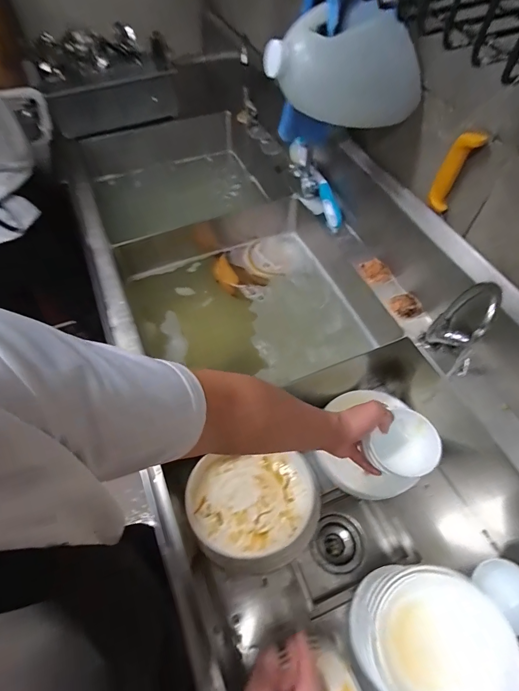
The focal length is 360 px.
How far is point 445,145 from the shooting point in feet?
2.08

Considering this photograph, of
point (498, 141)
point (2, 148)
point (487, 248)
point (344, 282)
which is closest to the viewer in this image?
point (498, 141)

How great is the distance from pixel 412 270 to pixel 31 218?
0.91 m

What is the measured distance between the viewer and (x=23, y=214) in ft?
2.92

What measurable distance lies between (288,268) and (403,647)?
86.4 centimetres

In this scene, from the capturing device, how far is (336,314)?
92.0 centimetres

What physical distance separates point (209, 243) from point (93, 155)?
0.65 meters

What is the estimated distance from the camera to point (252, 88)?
1214 millimetres

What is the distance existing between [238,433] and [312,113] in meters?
0.57

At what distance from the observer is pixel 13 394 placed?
169 mm

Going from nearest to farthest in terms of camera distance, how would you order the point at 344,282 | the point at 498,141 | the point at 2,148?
the point at 498,141, the point at 2,148, the point at 344,282

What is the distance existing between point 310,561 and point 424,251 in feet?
2.29

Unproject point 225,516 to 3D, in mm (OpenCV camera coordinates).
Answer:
(-62, 314, 635)

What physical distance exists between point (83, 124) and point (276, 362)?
1.03 metres

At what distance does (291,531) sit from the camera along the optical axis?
0.61 metres

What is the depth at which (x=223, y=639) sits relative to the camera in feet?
1.92

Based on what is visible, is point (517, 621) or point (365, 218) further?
point (365, 218)

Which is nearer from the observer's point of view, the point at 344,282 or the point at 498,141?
the point at 498,141

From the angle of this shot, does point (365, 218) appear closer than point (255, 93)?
Yes

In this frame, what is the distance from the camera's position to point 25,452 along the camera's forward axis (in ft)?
0.56

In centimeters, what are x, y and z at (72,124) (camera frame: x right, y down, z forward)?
(-59.7, -70.1, 119.2)

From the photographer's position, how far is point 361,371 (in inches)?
30.17

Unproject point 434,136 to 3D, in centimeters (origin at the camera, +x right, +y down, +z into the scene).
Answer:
(29.9, -35.4, 63.3)
